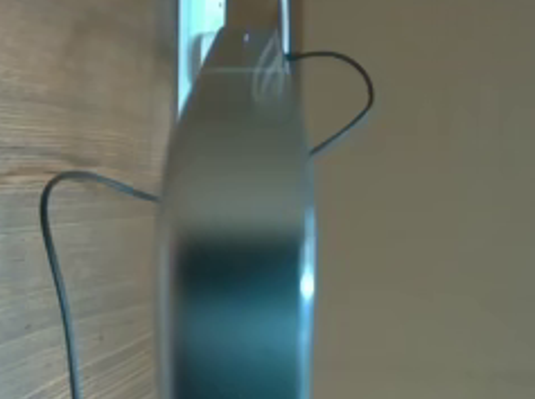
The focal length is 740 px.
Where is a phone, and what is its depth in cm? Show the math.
Location: (242, 294)
Edges: (163, 338), (308, 338)
Apparent span = 308 - 163 = 145 px
Physical span ~ 1.1 cm
Distance = focal length * physical span / apparent span = 740 * 1.1 / 145 = 5.6 cm
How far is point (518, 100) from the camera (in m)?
0.901
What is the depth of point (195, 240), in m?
0.053
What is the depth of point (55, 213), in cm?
44.5
